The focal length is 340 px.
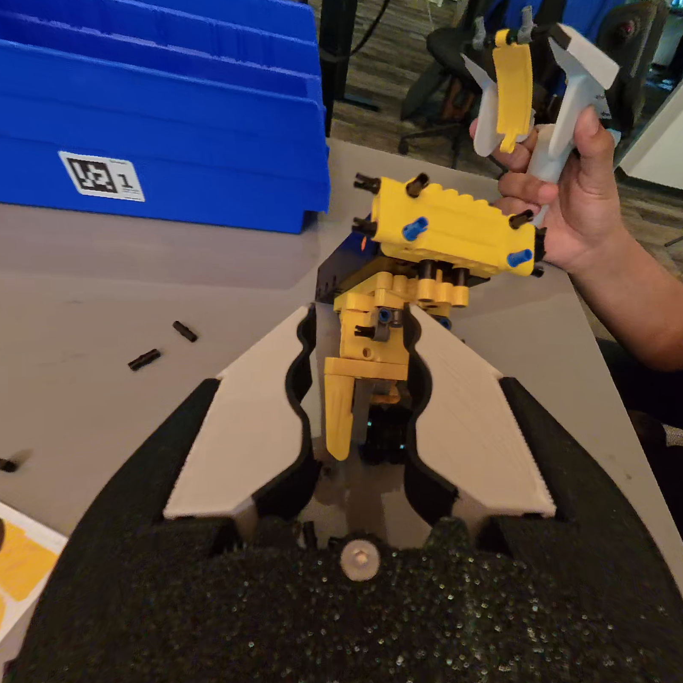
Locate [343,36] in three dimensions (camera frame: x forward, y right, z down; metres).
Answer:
(1.971, 0.025, -1.745)

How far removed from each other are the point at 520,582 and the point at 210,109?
24.5 cm

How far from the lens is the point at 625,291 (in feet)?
1.013

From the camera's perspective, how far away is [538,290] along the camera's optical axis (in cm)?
29.5

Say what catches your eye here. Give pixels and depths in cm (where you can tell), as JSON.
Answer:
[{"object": "yellow brick model", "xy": [400, 300]}, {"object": "grey table", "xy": [86, 287], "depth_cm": 22.4}]

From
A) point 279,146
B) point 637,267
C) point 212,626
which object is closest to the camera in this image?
point 212,626

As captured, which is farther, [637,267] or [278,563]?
[637,267]

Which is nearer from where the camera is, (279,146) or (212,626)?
(212,626)

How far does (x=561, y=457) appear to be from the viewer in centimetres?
6.9

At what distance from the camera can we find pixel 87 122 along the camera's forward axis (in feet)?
0.676

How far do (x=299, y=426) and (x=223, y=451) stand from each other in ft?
0.055

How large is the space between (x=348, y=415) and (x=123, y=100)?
0.209 m

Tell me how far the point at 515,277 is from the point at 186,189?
275 mm

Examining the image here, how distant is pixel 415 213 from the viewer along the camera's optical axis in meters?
0.127

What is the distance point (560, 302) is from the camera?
0.289 m

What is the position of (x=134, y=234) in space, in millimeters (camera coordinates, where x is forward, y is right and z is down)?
(257, -146, -76)

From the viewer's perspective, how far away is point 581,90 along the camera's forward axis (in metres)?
0.210

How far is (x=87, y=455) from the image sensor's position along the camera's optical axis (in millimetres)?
168
